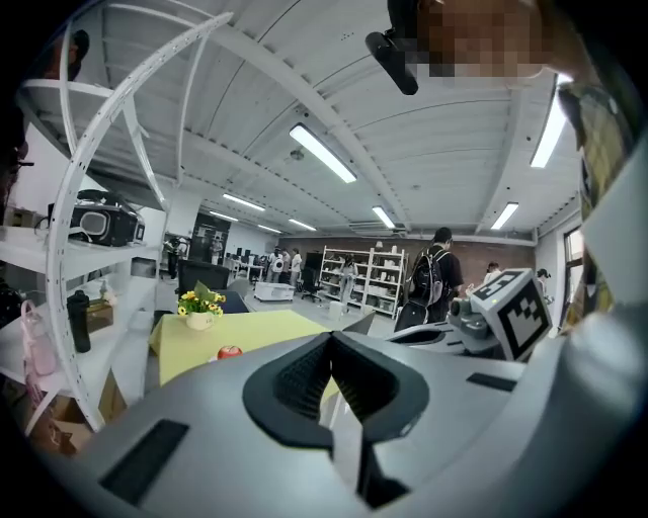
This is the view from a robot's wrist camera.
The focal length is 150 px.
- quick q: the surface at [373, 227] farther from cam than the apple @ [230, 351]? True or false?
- true
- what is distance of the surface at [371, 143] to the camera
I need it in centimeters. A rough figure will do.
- Roughly 182 centimeters from the viewpoint.
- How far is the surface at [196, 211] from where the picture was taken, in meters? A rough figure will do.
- It's 4.41 meters away.
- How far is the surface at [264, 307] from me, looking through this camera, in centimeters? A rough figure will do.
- Its depth is about 325 centimeters.
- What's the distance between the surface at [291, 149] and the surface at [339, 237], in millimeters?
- 3780 millimeters
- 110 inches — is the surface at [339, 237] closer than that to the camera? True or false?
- false
